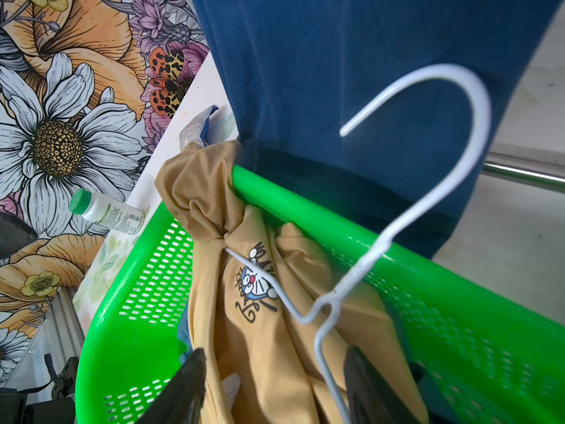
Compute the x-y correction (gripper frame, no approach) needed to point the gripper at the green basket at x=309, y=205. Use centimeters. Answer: Right 2.2 cm and up 2.3 cm.
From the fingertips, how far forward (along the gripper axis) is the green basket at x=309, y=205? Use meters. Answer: 0.090 m.
